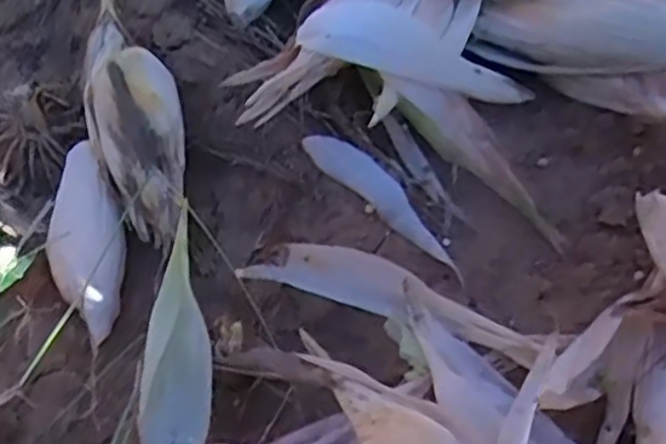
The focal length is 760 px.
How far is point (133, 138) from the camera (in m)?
0.627
